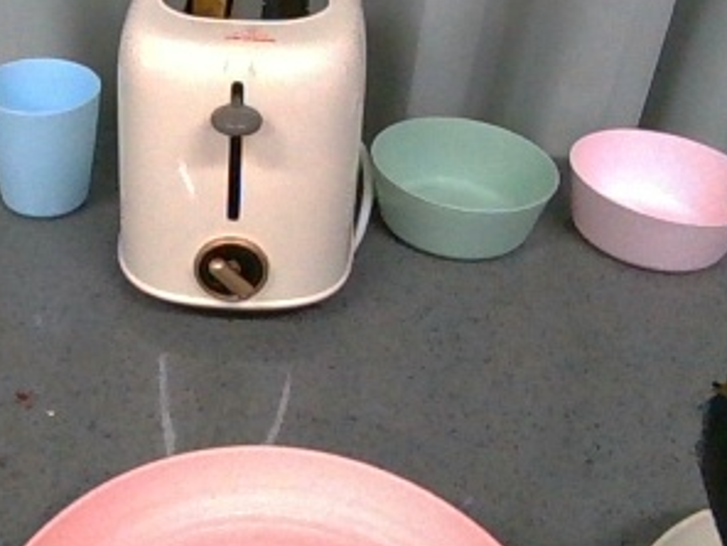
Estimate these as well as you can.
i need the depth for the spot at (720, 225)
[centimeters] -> 63.3
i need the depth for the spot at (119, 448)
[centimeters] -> 47.5
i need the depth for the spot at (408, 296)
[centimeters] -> 60.5
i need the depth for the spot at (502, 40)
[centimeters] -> 74.3
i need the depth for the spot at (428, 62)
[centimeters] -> 71.5
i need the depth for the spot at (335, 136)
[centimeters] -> 49.7
